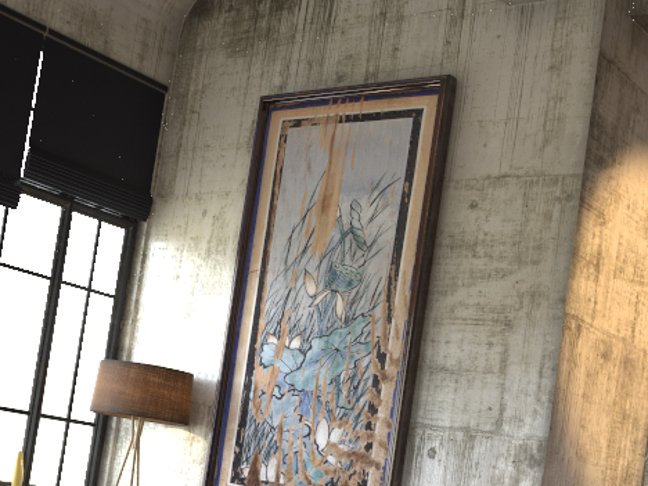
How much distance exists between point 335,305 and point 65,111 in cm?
258

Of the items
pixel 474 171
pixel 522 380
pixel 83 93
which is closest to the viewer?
pixel 522 380

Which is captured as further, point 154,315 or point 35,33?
point 154,315

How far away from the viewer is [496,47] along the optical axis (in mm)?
8416

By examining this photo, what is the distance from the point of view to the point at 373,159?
871cm

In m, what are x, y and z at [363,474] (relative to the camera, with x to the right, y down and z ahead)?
(0.27, 1.54, 8.11)

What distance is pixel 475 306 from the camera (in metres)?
8.00

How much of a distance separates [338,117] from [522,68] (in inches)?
55.6

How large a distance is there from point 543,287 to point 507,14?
190 centimetres

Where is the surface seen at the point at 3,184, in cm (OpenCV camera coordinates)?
(-229, -42, 874)

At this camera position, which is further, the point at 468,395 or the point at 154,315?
the point at 154,315

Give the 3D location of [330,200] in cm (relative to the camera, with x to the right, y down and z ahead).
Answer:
(4, -30, 885)

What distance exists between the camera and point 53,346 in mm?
9255

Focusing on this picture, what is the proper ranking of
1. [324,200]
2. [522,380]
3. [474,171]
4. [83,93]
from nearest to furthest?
[522,380]
[474,171]
[324,200]
[83,93]

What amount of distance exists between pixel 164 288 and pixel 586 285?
3.45 m

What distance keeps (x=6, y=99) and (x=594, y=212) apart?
4.17 m

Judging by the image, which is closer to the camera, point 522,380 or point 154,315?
point 522,380

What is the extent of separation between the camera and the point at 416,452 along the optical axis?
7987 mm

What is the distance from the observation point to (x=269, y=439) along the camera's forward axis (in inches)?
340

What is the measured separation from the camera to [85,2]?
9456mm

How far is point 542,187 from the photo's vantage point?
794 centimetres

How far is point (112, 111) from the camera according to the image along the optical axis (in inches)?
381

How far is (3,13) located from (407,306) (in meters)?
3.55
